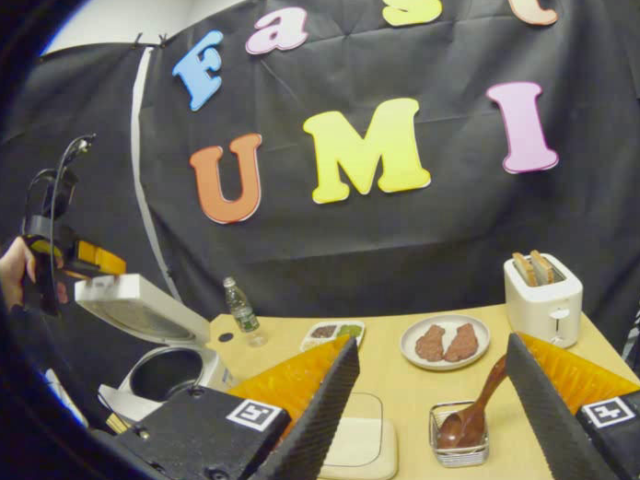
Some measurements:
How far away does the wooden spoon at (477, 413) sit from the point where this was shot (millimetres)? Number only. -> 279
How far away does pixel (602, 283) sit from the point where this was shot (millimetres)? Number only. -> 586
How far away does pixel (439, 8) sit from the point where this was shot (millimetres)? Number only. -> 638
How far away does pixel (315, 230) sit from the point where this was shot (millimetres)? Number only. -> 928
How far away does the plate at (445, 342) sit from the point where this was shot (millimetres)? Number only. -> 584
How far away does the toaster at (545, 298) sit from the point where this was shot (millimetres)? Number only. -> 376
